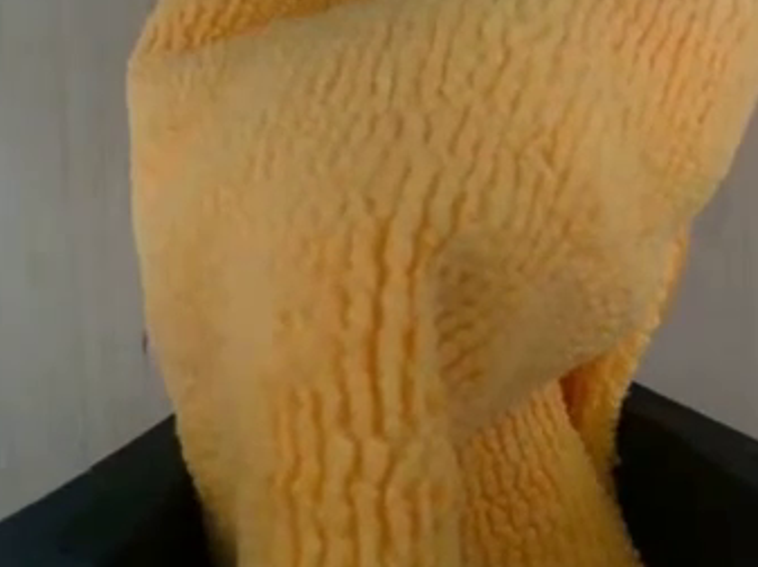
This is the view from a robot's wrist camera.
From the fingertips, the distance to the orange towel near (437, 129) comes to 5.0 cm.
